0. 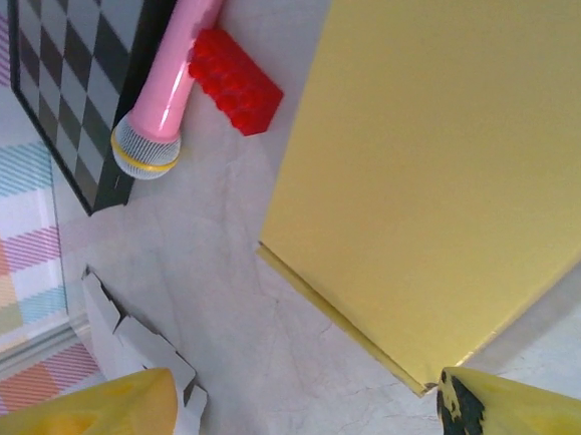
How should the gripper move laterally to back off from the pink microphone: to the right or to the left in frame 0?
right
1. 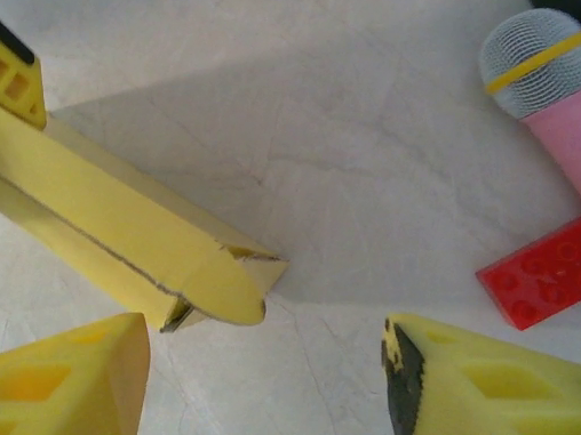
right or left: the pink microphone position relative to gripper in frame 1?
right
